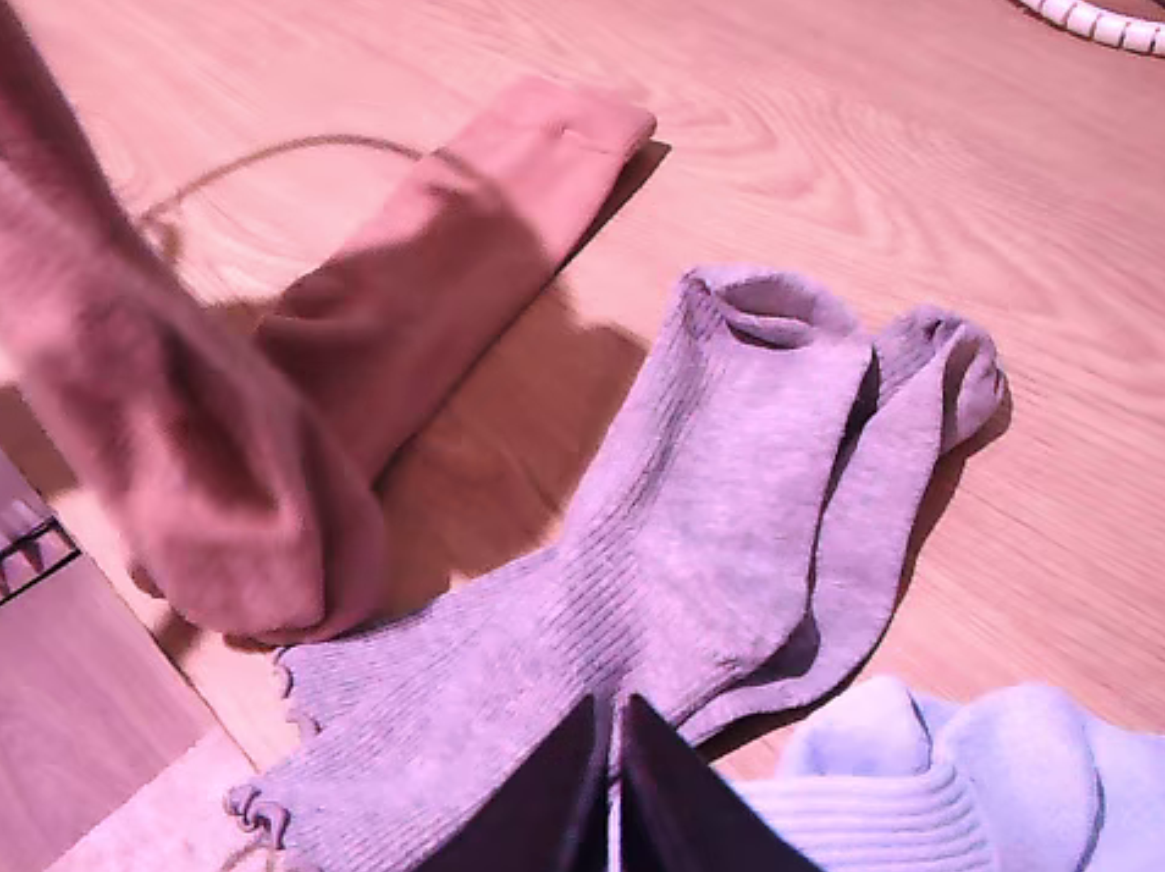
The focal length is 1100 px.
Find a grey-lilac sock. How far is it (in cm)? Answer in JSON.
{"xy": [667, 589], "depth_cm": 31.1}
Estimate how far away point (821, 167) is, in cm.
42.1
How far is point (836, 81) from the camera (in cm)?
44.9
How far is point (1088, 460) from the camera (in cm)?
33.1
